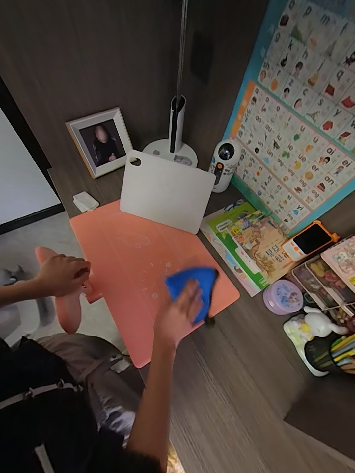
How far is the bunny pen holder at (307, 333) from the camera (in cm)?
47.3
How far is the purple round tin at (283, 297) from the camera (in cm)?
54.3
